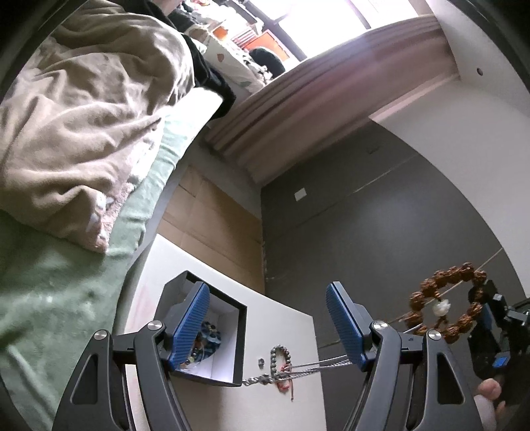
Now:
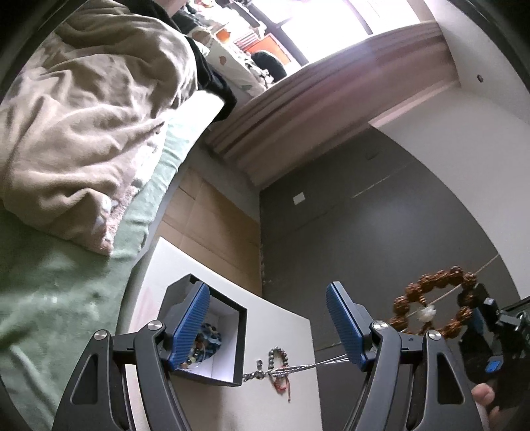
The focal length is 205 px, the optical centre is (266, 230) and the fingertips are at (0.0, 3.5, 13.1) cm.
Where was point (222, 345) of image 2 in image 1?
[222, 344]
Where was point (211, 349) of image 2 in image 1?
[210, 349]
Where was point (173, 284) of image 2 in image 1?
[170, 282]
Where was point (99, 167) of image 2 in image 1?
[94, 164]
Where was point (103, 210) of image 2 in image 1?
[97, 207]
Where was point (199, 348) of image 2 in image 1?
[198, 348]
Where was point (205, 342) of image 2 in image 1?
[204, 341]
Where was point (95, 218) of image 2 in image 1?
[89, 216]
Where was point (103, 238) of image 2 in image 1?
[98, 235]
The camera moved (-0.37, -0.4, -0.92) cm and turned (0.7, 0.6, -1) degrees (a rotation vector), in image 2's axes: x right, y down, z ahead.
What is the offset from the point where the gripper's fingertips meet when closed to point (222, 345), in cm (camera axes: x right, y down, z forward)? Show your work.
Same point in image 1: (222, 344)
Lens distortion: too large to triangulate
Estimated depth ≈ 24.8 cm
Right of the camera ≈ -6.1 cm
Down from the camera ≈ 16.0 cm
From the fingertips = (right, down, depth) − fingertips = (-6.1, 16.0, 24.8) − (0.0, 3.5, 13.1) = (-6.1, 12.5, 11.7) cm
Between the fingers? no
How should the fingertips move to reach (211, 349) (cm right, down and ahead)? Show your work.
Same point in image 1: (210, 349)
Lens distortion: too large to triangulate
Estimated depth ≈ 23.7 cm
Right of the camera ≈ -7.5 cm
Down from the camera ≈ 16.2 cm
From the fingertips = (right, down, depth) − fingertips = (-7.5, 16.2, 23.7) − (0.0, 3.5, 13.1) = (-7.5, 12.7, 10.6) cm
Between the fingers? no
